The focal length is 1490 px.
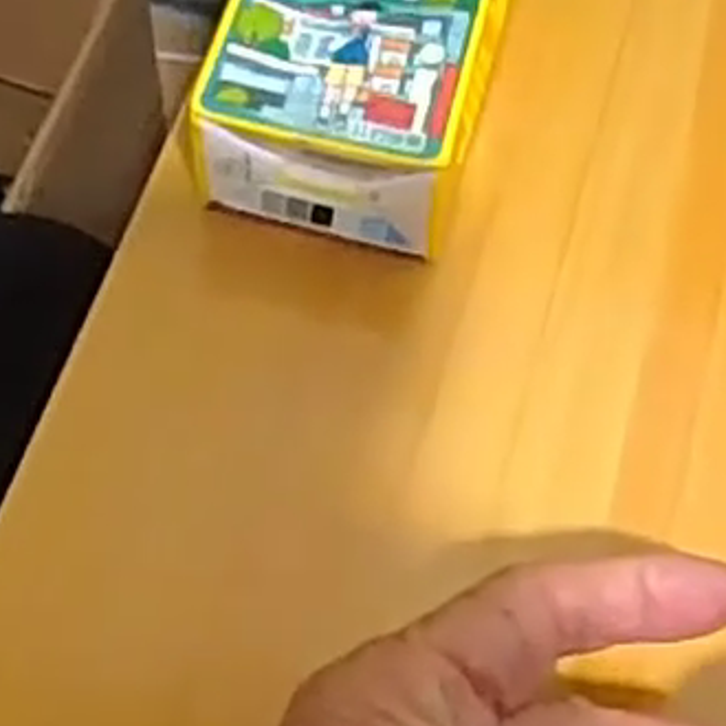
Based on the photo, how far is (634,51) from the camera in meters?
0.412

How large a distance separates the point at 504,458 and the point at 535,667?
74mm

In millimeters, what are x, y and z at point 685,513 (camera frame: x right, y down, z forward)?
(75, 35, 348)

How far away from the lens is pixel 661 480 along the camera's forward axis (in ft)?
1.155

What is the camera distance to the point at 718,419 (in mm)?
361

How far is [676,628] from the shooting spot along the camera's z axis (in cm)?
29.6

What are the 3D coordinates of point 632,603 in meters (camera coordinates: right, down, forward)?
(0.053, 0.047, 0.295)

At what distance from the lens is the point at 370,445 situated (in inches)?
13.98

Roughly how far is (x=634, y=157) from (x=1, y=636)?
202 mm

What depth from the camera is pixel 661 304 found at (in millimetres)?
375

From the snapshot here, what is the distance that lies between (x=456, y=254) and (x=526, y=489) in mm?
65

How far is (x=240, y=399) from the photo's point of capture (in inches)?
14.17

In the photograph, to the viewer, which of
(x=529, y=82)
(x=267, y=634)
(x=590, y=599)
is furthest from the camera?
(x=529, y=82)

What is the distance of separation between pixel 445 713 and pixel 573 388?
0.378ft

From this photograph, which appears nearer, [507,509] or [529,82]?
[507,509]

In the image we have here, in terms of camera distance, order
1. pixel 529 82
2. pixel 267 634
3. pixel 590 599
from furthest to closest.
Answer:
pixel 529 82
pixel 267 634
pixel 590 599

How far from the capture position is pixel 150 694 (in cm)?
33.3

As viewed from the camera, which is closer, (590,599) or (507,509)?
(590,599)

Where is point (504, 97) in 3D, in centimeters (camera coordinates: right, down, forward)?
(3.9, -7.2, 40.1)

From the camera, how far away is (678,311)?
37.5 cm

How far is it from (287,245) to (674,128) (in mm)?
112

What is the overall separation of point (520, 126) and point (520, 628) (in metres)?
0.161

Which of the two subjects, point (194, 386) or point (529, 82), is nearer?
point (194, 386)
